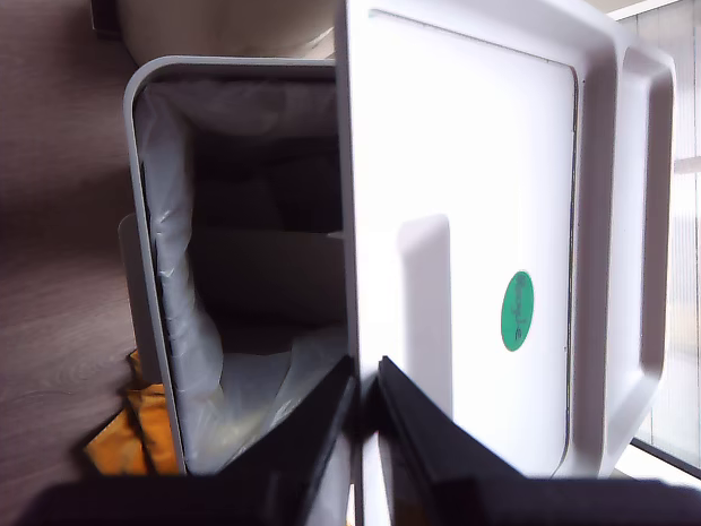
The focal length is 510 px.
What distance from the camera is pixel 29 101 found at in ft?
2.645

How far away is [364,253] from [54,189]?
2.840 feet

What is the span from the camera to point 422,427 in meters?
0.092

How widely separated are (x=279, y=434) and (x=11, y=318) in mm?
914

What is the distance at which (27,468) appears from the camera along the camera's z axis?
86.9 centimetres

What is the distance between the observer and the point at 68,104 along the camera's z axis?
83.0 centimetres

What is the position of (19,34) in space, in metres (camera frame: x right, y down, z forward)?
(-0.504, -0.350, 0.791)

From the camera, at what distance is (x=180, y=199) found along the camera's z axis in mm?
271

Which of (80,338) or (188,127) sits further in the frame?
(80,338)

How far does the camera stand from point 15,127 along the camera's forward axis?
2.630 ft

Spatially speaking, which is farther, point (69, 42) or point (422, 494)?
point (69, 42)

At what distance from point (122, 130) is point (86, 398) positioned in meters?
0.462

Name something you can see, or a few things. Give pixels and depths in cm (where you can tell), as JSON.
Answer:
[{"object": "recycling bin", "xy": [175, 330], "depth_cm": 27.2}, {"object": "lid", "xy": [487, 216]}]

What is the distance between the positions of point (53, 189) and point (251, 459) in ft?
2.931

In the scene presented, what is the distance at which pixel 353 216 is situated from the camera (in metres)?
0.120

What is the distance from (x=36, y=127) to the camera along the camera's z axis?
0.814 metres

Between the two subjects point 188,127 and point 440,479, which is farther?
point 188,127

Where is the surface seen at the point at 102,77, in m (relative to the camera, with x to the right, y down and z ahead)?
(-0.404, -0.303, 0.849)
